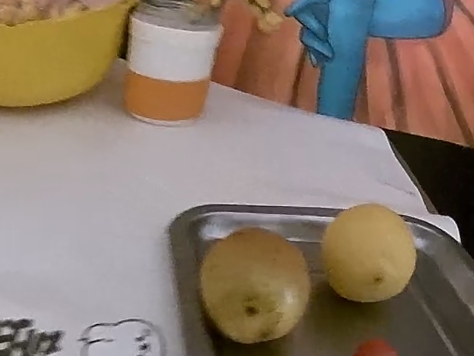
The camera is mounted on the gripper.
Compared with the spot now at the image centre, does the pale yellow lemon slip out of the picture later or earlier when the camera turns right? Later
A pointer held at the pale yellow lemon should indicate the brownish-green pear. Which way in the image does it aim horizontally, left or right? Left
